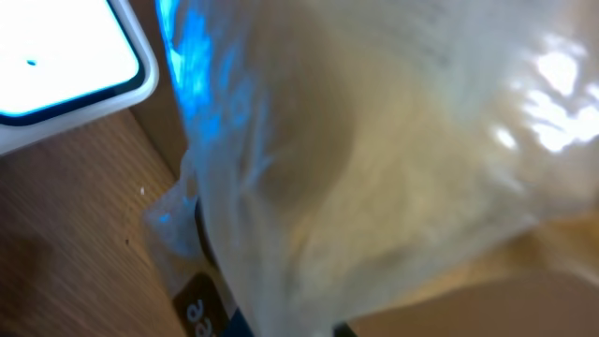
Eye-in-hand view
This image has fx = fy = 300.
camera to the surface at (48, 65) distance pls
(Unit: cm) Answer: Maybe 16.3 centimetres.
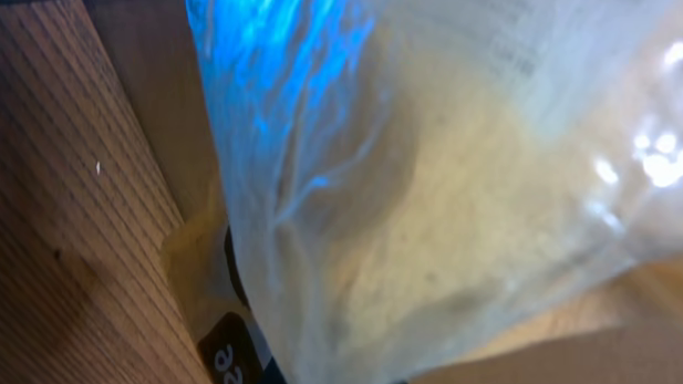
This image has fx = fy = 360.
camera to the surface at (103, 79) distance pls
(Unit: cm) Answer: Maybe 18.5 centimetres.
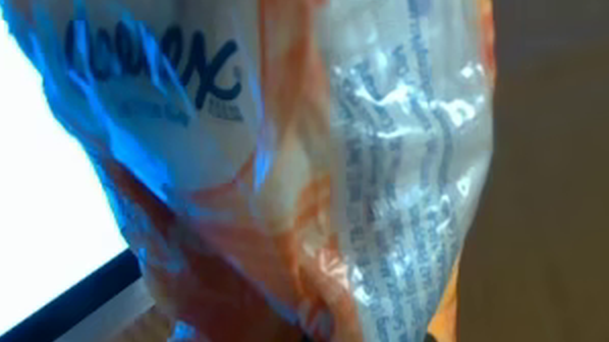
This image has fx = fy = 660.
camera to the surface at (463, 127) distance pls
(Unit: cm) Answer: Maybe 7.9 centimetres.
